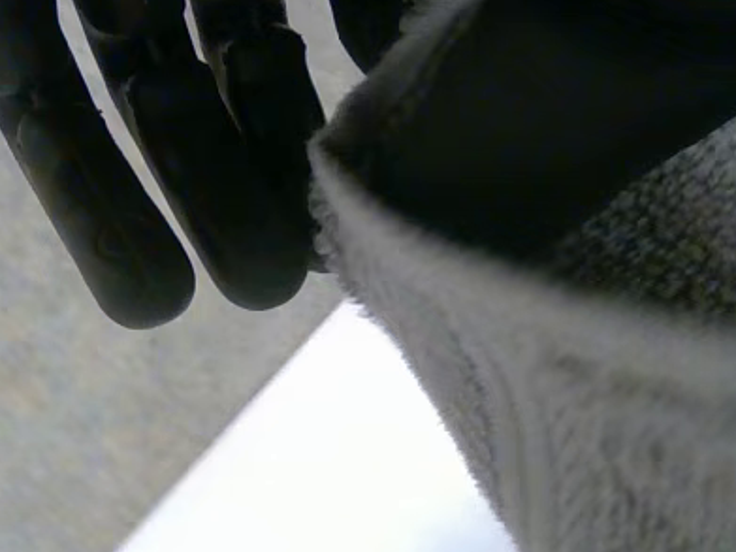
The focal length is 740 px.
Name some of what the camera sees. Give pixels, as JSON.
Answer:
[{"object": "towel", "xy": [716, 483]}]

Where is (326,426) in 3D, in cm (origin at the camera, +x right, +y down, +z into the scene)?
(-3.1, 11.3, 54.6)

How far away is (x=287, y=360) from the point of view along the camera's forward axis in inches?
26.12

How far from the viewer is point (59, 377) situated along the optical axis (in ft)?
1.91

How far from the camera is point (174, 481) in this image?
62.6 centimetres

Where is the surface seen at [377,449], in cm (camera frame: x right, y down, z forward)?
(0.6, 11.6, 48.9)

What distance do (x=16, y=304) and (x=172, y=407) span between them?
152 millimetres

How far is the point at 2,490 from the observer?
0.57 meters

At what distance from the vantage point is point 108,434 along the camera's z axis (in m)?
0.60

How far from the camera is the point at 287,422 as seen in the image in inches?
23.06

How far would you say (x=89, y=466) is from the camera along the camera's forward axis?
59.7 centimetres

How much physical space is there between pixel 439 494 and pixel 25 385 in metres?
0.35

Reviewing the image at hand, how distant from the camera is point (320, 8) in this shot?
654 millimetres

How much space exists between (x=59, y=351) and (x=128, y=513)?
0.499 feet
